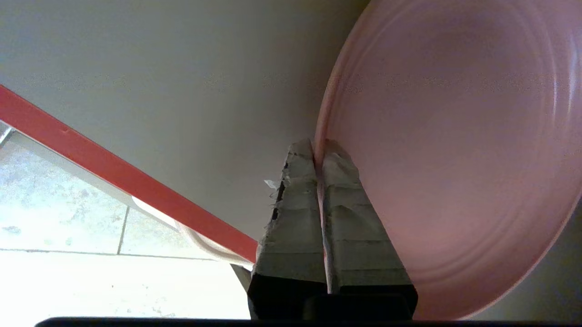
**Question:** How far from the camera would you say the point at [27, 180] is?
**Answer:** It's about 47.9 centimetres away.

**Question:** How far from the camera would you say the point at [33, 307] is?
**Answer:** It's about 51.2 centimetres away.

**Question:** How far from the camera would you say the point at [24, 219] is?
**Answer:** It's about 48.6 centimetres away.

**Question:** How far from the camera would you say the point at [189, 280] is?
**Answer:** It's about 62.5 centimetres away.

